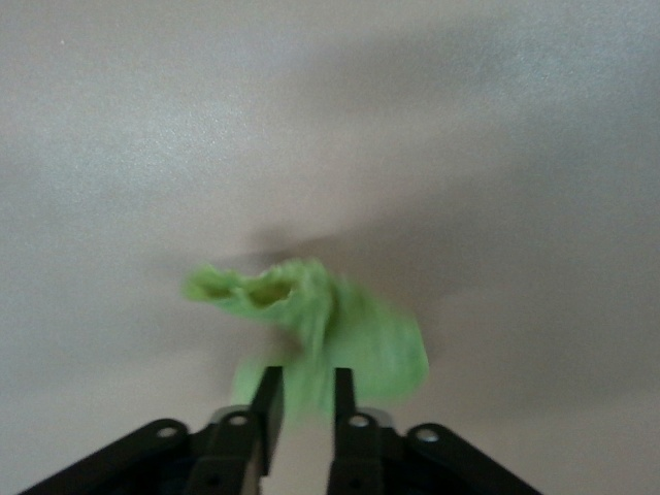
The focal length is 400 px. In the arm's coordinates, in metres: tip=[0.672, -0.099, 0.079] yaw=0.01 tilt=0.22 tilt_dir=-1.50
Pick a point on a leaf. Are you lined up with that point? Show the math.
Leaf: pixel (310, 319)
Going straight down, the gripper lands at: (312, 332)
Gap right in the image ~ 0.000 m
Gap up in the image ~ 0.009 m
Image right, in the arm's axes = (cos(yaw), sin(yaw)) = (cos(0.01), sin(0.01)) = (1.000, 0.010)
Image up, in the arm's axes = (-sin(yaw), cos(yaw)) = (-0.010, 1.000)
Move = gap right * image right + gap up * image up = 0.000 * (1.000, 0.010) + 0.009 * (-0.010, 1.000) = (0.000, 0.009) m
Target = tip + move = (0.672, -0.099) + (0.000, 0.009) = (0.672, -0.090) m
Distance to move = sqrt(0.000**2 + 0.009**2) = 0.009 m
Lined up (within 0.02 m)? 0.009 < 0.02, so yes
